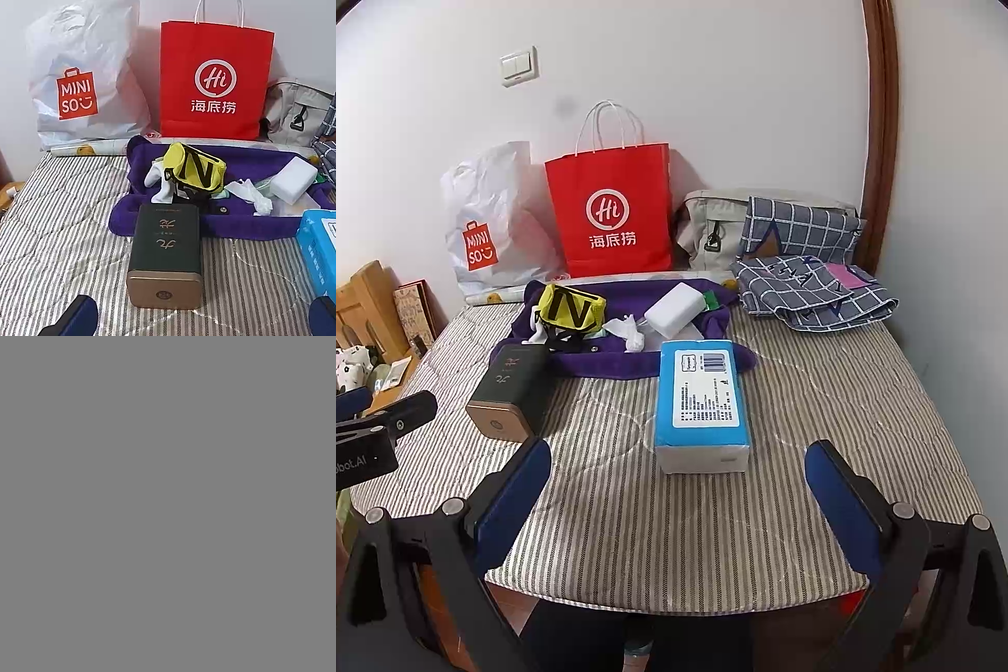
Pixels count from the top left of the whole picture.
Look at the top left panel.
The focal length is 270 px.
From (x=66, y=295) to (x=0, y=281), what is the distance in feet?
0.381

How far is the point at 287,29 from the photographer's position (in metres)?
0.558

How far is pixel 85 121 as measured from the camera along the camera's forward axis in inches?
20.69

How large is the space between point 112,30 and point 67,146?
258 millimetres

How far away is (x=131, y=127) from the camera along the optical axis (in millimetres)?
573

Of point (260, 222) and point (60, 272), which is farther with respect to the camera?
point (260, 222)

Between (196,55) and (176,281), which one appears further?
(196,55)

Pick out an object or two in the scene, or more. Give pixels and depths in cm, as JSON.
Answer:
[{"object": "dark green box", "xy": [164, 256], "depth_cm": 27.4}, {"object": "purple towel", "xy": [125, 220], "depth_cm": 36.9}, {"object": "red paper bag", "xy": [214, 82], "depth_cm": 53.7}, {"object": "white sponge block", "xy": [295, 182], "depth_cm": 40.3}, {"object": "yellow pouch", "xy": [195, 171], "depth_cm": 43.3}, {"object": "white plastic bag", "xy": [85, 77], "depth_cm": 48.6}]

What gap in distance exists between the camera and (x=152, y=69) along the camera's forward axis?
63.4cm

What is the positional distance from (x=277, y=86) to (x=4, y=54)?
71.1 cm

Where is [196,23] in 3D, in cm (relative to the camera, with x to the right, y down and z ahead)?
(4.7, -29.3, 47.6)

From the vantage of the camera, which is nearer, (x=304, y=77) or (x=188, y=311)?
(x=188, y=311)

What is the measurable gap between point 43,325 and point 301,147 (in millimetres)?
587

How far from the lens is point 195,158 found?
1.437ft

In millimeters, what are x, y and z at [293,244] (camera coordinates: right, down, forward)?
(190, 112, 362)

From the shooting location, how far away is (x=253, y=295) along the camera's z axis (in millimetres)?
292

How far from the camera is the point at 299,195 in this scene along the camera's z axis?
15.87 inches

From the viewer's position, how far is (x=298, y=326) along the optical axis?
9.83 inches
